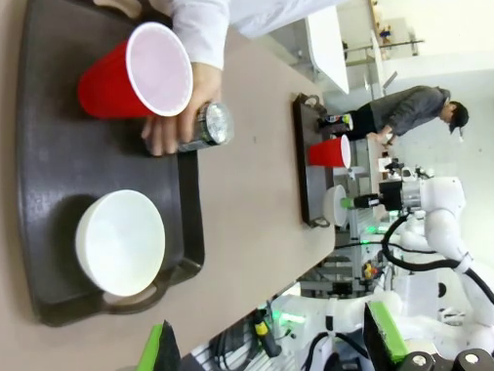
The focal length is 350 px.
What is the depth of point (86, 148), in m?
0.393
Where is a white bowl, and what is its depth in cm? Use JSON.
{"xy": [120, 233], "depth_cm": 37.3}
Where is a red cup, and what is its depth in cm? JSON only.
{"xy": [159, 67], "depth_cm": 38.4}
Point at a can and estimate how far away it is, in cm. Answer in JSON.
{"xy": [213, 129], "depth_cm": 45.2}
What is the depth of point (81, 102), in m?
0.380
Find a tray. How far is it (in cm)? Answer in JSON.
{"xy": [315, 178], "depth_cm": 110.0}
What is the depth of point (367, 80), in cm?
372.4
